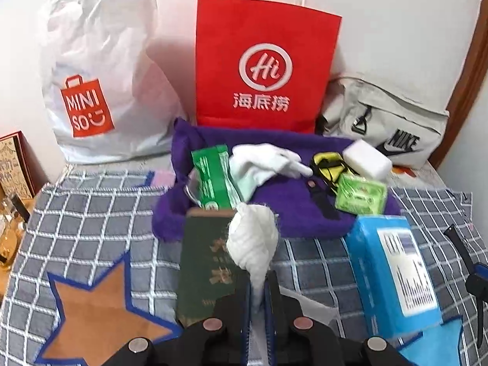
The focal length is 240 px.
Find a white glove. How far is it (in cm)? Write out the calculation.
Pixel: (253, 164)
Endpoints: (231, 177), (294, 152)
Size in the image = sqrt((294 - 231)^2 + (177 - 152)^2) = 68 px
Actual size: about 10.2 cm
Distance from the camera = focal length * actual size / size in the image = 240 * 10.2 / 68 = 36.0 cm
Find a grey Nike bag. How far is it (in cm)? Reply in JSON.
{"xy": [365, 108], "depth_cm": 40.0}
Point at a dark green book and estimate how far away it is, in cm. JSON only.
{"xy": [208, 275], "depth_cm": 20.3}
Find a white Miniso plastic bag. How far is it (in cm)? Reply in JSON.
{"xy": [113, 105], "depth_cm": 26.3}
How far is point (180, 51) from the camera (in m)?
0.37
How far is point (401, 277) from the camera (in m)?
0.23
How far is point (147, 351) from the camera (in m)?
0.06
